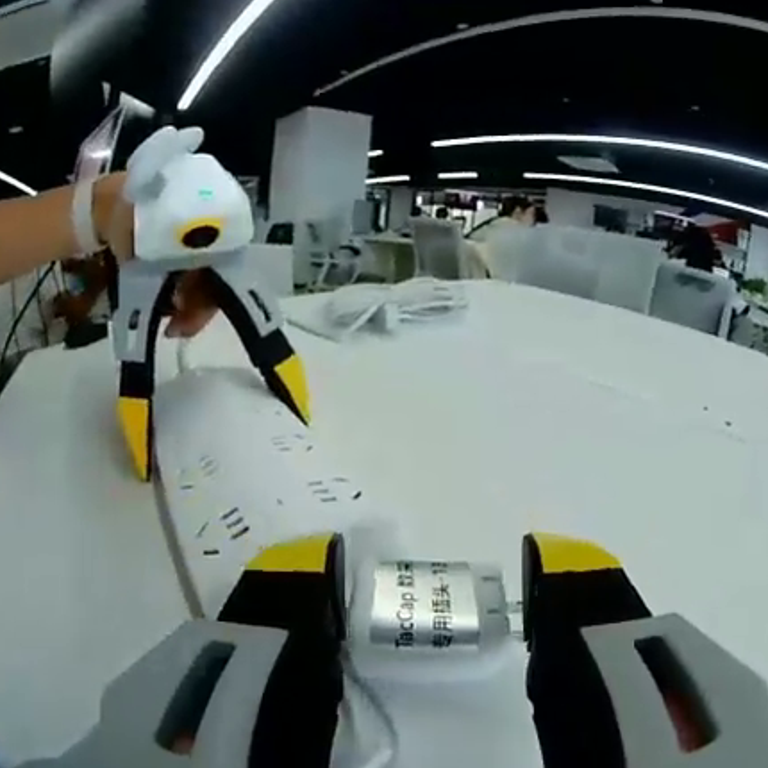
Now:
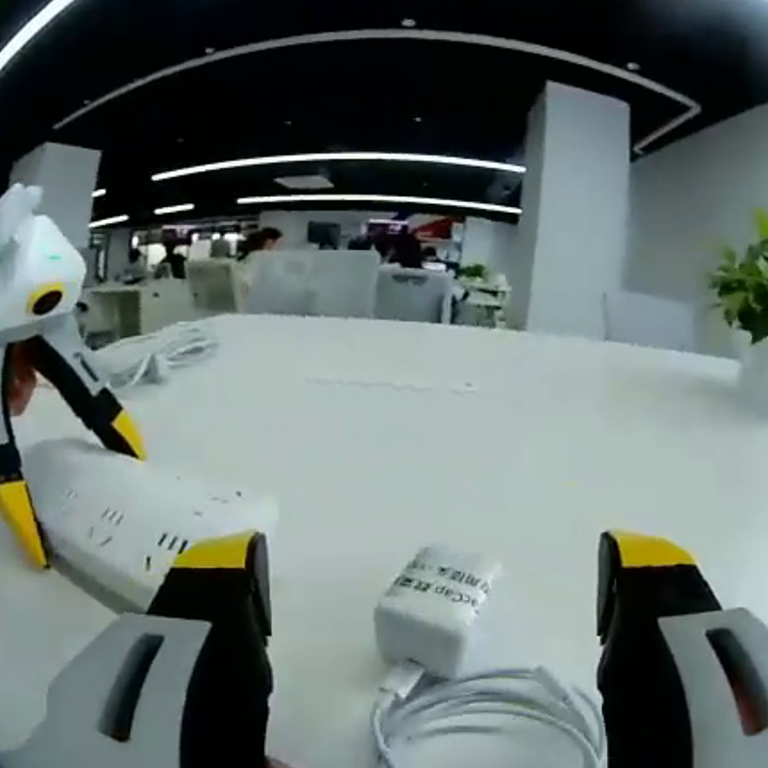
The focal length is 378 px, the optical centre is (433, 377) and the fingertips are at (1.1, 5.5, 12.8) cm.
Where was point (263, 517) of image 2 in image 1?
[349, 518]
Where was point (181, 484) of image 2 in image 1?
[279, 459]
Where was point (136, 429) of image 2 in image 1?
[305, 379]
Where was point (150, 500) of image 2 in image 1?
[240, 466]
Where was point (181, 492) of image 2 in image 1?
[274, 469]
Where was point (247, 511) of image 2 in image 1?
[332, 513]
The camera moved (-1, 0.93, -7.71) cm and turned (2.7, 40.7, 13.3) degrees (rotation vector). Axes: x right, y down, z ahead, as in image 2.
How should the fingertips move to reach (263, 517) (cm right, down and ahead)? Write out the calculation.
Match in image 1: (349, 518)
Lens distortion: too large to triangulate
Estimated depth ~ 17.1 cm
Right of the camera ~ -8.7 cm
Down from the camera ~ 7.2 cm
Offset = (right, down, depth) - fingertips = (-8.7, 7.2, 17.1) - (1.1, 5.5, 12.8) = (-9.8, 1.7, 4.3) cm
Is that point where the fingertips would close? no
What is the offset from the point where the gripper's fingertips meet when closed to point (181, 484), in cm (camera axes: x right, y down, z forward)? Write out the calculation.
Match in image 1: (279, 459)
Lens distortion: too large to triangulate
Estimated depth ~ 16.7 cm
Right of the camera ~ -13.8 cm
Down from the camera ~ 5.9 cm
Offset = (right, down, depth) - fingertips = (-13.8, 5.9, 16.7) - (1.1, 5.5, 12.8) = (-14.9, 0.4, 3.9) cm
Is that point where the fingertips would close? no
